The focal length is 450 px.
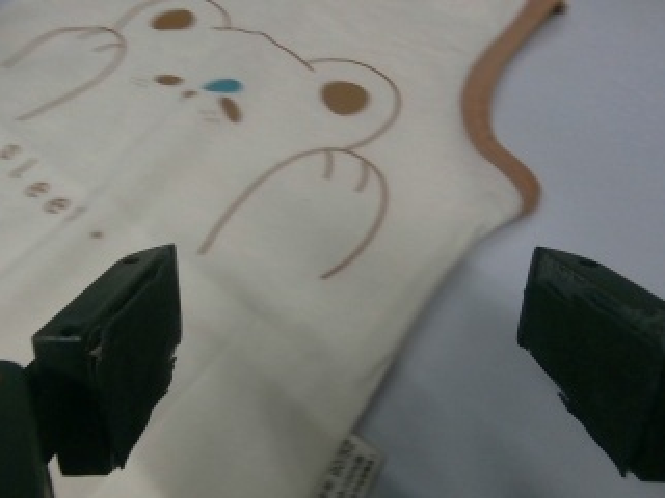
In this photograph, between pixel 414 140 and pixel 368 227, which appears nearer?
pixel 368 227

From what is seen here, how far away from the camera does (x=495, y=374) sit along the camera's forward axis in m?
0.132

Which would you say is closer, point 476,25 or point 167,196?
point 167,196

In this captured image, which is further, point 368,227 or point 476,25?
point 476,25

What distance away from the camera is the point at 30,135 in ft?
0.606

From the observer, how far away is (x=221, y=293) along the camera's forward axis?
144mm

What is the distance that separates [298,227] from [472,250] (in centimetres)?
6.0

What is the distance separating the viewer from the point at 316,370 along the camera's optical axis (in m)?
0.130

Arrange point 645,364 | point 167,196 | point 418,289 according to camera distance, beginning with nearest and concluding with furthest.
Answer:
point 645,364 → point 418,289 → point 167,196

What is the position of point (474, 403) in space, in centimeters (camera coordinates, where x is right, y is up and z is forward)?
(3.9, -4.3, 12.7)

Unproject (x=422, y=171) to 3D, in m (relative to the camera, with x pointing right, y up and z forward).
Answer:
(0.034, 0.029, 0.173)

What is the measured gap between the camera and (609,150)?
0.180 meters

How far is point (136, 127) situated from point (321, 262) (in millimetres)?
104

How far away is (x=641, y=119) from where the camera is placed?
0.190 meters

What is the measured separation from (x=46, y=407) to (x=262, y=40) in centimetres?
20.4

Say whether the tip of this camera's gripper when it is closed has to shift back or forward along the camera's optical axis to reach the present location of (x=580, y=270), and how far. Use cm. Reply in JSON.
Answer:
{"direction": "back", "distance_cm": 2.9}

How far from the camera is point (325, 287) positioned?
0.146m

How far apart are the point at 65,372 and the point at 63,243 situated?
113 millimetres

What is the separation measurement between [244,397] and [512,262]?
0.095m

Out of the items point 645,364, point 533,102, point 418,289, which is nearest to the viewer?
point 645,364

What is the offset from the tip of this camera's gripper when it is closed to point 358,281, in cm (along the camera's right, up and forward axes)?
(0.6, -0.2, 3.4)

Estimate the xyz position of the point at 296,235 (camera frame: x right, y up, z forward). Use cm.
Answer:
(-1.3, 0.5, 15.7)

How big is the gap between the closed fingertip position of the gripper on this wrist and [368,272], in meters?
0.037

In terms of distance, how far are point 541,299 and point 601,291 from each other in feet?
0.052

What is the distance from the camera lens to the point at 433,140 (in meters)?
0.182

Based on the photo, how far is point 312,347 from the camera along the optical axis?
0.134 metres

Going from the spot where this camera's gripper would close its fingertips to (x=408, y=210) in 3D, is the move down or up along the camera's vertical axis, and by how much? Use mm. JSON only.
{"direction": "up", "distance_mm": 22}
